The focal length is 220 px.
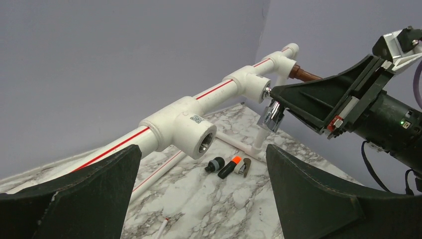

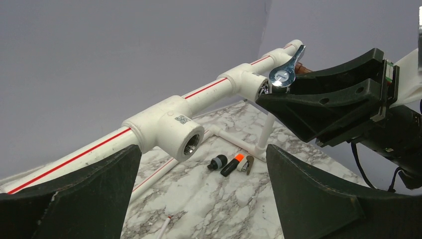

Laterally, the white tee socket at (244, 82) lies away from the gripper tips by 51 mm right.
